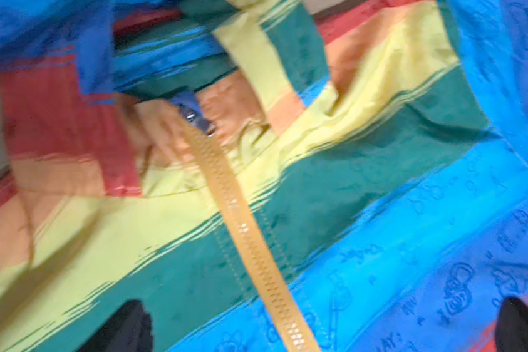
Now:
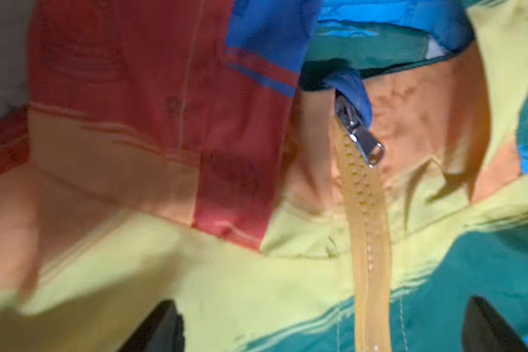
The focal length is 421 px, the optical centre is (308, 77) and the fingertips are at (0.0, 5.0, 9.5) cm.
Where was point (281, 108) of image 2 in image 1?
[116, 114]
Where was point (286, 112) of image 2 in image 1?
[121, 115]
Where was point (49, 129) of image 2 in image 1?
[21, 167]
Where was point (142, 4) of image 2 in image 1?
[41, 92]
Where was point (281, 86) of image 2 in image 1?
[108, 102]
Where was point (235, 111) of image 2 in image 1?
[98, 124]
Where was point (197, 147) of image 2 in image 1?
[91, 150]
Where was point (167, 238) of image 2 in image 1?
[92, 204]
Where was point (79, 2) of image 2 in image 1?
[16, 101]
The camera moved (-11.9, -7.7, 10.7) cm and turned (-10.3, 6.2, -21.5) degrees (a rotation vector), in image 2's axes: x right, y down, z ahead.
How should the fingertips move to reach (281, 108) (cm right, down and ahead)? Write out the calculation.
Same point in image 1: (116, 114)
Lens distortion: small
Corrected for the turn = (116, 114) rotated by (10.3, -6.2, 21.5) degrees = (69, -48)
Disparity in x = 69 - 281 = -212 px
Pixels from centre = 69 - 308 = -239 px
Depth = (focal length * move right - pixels from centre * move ahead) / disparity = (421 * (-11.9) - (-239) * 10.7) / (-212) = (-5009.9 - (-2557.3)) / (-212) = -2452.6 / (-212) = 11.6 cm
Right of the camera = (x - centre x) * depth / focal length = (281 - 308) * 11.6 / 421 = -0.7 cm
Down from the camera = (y - centre y) * depth / focal length = (108 - 77) * 11.6 / 421 = 0.9 cm
Offset = (right, down, depth) - fingertips = (-0.7, 0.9, 11.6) - (0.0, 5.0, 9.5) = (-0.7, -4.1, 2.1) cm
Between the fingers? no
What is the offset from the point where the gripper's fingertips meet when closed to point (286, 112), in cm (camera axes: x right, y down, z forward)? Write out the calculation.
Same point in image 1: (121, 115)
Lens distortion: small
Corrected for the turn = (121, 115) rotated by (10.3, -6.2, 21.5) degrees = (75, -45)
Disparity in x = 75 - 286 = -211 px
Pixels from centre = 75 - 308 = -233 px
Depth = (focal length * move right - pixels from centre * move ahead) / disparity = (421 * (-11.9) - (-233) * 10.7) / (-211) = (-5009.9 - (-2493.1)) / (-211) = -2516.8 / (-211) = 11.9 cm
Right of the camera = (x - centre x) * depth / focal length = (286 - 308) * 11.9 / 421 = -0.6 cm
Down from the camera = (y - centre y) * depth / focal length = (112 - 77) * 11.9 / 421 = 1.0 cm
Offset = (right, down, depth) - fingertips = (-0.6, 1.0, 11.9) - (0.0, 5.0, 9.5) = (-0.6, -4.0, 2.4) cm
Between the fingers? no
